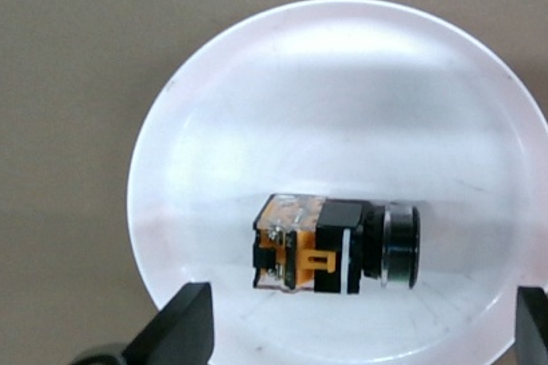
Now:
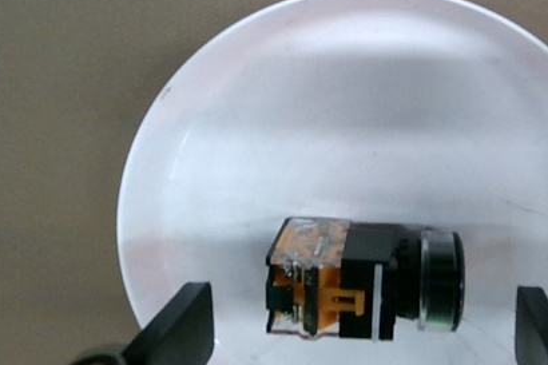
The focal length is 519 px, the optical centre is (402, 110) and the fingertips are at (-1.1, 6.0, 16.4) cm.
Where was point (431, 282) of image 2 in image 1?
[391, 247]
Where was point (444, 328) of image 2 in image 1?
[402, 285]
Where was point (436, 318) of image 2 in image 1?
[395, 277]
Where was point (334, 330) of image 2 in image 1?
[310, 286]
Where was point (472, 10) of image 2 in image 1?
[429, 20]
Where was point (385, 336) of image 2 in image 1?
[352, 290]
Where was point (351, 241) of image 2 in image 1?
[325, 212]
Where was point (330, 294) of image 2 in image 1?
[307, 255]
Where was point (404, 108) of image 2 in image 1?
[372, 102]
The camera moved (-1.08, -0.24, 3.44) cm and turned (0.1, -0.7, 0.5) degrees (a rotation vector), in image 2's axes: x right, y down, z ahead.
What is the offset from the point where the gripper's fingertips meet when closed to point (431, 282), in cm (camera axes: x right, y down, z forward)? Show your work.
Same point in image 1: (391, 247)
Lens distortion: small
Corrected for the turn = (391, 247) rotated by (-0.1, 0.7, -0.5) degrees = (399, 248)
Shift in y = 248 − 282 = -34 px
Pixels from centre = 248 − 110 = 138 px
Depth = (focal length × move down − pixels from centre × move ahead) ÷ shift = (519 × (-0.24) − 138 × 3.44) ÷ (-34) = (-124.56 − 474.72) ÷ (-34) = -599.28 ÷ (-34) = 17.6 cm
Right of the camera = (x − centre x) × depth ÷ focal length = (431 − 402) × 17.6 ÷ 519 = 1.0 cm
Down from the camera = (y − centre y) × depth ÷ focal length = (282 − 110) × 17.6 ÷ 519 = 5.8 cm
From the fingertips = (right, down, depth) − fingertips = (1.0, 5.8, 17.6) − (-1.1, 6.0, 16.4) = (2.1, -0.2, 1.2) cm
Would closing now pinch that exact spot? maybe
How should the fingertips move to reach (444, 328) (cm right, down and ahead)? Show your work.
Same point in image 1: (402, 285)
Lens distortion: small
Corrected for the turn = (402, 285) rotated by (-0.1, 0.7, -0.5) degrees = (410, 286)
Shift in y = 286 − 328 = -42 px
Pixels from centre = 286 − 110 = 176 px
Depth = (focal length × move down − pixels from centre × move ahead) ÷ shift = (519 × (-0.24) − 176 × 3.44) ÷ (-42) = (-124.56 − 605.44) ÷ (-42) = -730 ÷ (-42) = 17.4 cm
Right of the camera = (x − centre x) × depth ÷ focal length = (444 − 402) × 17.4 ÷ 519 = 1.4 cm
Down from the camera = (y − centre y) × depth ÷ focal length = (328 − 110) × 17.4 ÷ 519 = 7.3 cm
From the fingertips = (right, down, depth) − fingertips = (1.4, 7.3, 17.4) − (-1.1, 6.0, 16.4) = (2.5, 1.3, 1.0) cm
Would closing now pinch that exact spot? maybe
